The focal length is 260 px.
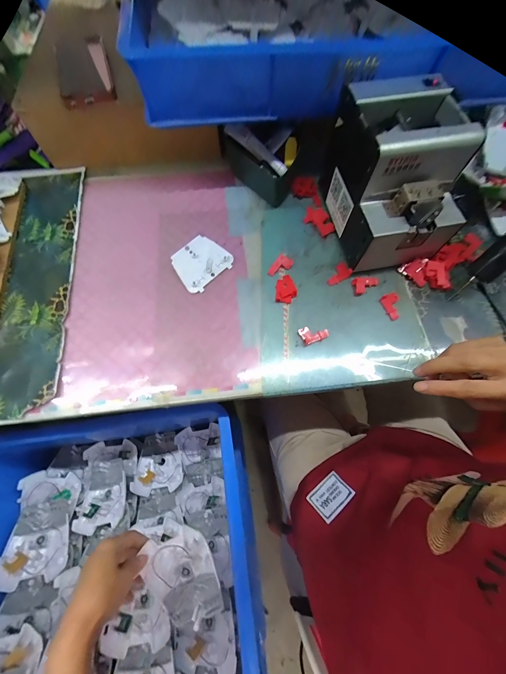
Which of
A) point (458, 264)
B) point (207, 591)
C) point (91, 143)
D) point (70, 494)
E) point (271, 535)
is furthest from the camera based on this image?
point (271, 535)

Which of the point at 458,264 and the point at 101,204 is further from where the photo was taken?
the point at 101,204

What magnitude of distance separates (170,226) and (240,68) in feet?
0.700

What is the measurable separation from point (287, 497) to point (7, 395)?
429 millimetres

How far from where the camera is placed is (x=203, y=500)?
0.502m

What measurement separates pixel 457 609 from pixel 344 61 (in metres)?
0.510

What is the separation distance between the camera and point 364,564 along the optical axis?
261 millimetres

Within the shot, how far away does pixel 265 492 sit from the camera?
94.9 cm

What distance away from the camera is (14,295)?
1.242ft

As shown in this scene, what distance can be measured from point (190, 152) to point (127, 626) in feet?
2.492

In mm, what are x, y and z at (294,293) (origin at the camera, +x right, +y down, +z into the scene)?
(60, -62, 374)

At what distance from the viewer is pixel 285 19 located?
0.356 metres

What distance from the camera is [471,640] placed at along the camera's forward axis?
147 mm

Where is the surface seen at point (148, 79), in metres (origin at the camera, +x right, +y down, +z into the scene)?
(-0.119, -0.296, 0.302)

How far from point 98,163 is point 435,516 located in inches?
26.19

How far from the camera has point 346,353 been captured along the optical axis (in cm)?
34.8

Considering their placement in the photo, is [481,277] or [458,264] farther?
[458,264]

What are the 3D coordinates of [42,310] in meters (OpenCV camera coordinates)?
(-0.297, -0.037, 0.371)

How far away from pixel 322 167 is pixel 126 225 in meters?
0.328

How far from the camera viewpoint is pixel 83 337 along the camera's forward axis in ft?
1.174

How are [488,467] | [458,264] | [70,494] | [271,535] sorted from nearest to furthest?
1. [488,467]
2. [458,264]
3. [70,494]
4. [271,535]

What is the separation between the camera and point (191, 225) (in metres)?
0.421

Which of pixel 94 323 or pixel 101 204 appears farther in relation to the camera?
pixel 101 204
